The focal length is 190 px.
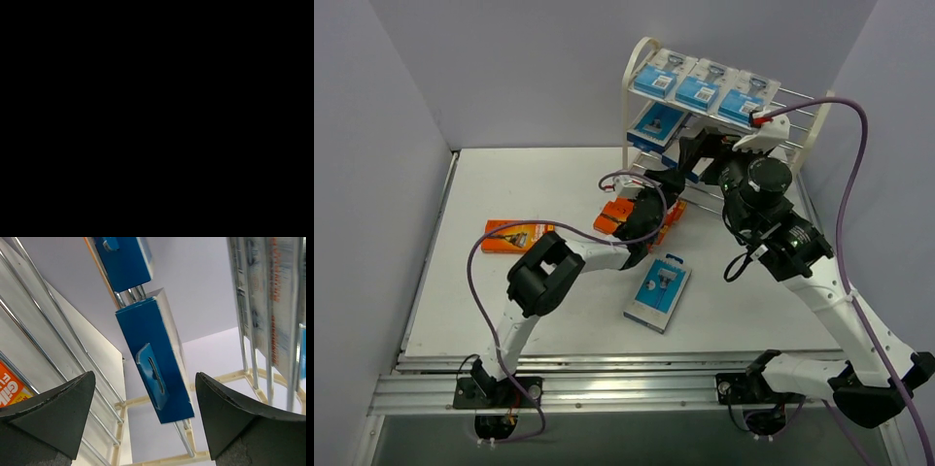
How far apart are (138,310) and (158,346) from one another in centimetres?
3.2

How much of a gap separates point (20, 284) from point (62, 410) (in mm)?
291

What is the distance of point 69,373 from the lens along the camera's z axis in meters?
0.371

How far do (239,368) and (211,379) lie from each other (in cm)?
52.1

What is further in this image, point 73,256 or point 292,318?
point 73,256

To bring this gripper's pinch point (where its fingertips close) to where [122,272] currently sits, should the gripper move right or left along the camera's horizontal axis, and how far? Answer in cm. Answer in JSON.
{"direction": "left", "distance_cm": 1.9}

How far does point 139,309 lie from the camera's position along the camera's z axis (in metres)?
0.139

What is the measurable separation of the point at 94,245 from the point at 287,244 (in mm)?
178

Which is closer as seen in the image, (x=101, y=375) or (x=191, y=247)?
(x=191, y=247)

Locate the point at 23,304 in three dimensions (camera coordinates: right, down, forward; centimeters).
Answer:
(-21.0, -8.1, 30.2)

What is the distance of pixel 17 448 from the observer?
65mm

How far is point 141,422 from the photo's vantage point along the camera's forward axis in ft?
2.020

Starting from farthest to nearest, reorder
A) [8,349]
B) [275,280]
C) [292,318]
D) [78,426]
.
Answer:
[8,349], [275,280], [292,318], [78,426]

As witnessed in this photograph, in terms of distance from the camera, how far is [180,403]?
166mm

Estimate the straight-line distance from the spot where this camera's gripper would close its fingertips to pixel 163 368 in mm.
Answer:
16

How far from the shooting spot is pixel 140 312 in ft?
0.458

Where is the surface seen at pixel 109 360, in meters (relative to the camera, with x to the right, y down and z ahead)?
(-0.129, 0.022, 0.572)

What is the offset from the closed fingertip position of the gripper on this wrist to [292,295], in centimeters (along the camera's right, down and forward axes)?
(14.1, -7.3, 3.0)

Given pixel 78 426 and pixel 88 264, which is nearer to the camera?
pixel 78 426

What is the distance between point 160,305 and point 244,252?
20.2 cm

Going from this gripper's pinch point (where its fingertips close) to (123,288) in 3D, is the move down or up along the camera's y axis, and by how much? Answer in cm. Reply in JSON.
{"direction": "up", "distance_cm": 7.2}

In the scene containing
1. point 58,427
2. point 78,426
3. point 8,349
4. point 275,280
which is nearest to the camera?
point 58,427

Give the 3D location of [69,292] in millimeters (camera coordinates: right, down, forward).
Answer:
(-189, -141, 427)

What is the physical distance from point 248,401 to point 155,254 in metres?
0.375

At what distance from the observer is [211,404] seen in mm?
109

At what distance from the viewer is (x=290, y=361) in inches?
8.67

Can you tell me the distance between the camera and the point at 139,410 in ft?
2.084
